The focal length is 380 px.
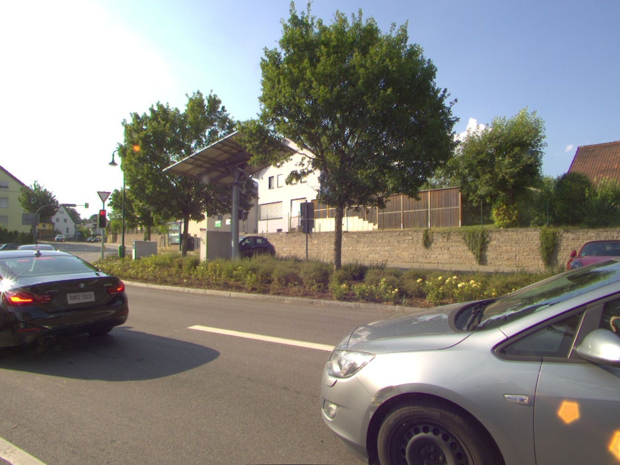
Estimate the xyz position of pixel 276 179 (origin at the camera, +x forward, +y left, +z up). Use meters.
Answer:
(42.16, 3.74, 5.65)

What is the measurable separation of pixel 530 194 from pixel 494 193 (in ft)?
18.2

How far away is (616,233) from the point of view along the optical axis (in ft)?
57.3

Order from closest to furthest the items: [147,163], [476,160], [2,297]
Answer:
[2,297]
[147,163]
[476,160]

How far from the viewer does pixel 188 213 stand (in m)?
18.5

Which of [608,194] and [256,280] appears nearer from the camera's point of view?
[256,280]

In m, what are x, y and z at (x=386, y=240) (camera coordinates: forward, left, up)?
(25.93, -5.13, -0.56)

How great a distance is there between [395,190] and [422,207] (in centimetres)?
1788

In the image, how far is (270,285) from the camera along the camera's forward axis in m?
11.1

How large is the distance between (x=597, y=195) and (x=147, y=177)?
21336mm

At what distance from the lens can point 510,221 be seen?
21.9 m

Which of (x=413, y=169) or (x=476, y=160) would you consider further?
(x=476, y=160)

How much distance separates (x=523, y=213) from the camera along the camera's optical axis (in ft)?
71.9

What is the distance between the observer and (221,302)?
9.50 meters

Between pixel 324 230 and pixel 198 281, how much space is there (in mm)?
21666

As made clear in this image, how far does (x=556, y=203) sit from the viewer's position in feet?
66.8

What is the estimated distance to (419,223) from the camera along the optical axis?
26684mm

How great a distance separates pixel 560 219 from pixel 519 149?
474 cm

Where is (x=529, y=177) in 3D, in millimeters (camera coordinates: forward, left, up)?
(20665, -11482, 2769)

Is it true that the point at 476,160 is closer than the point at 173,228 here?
Yes

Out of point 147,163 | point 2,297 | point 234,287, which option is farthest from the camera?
point 147,163

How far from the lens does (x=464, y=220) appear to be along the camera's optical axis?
27947mm

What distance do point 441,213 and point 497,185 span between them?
4889 millimetres
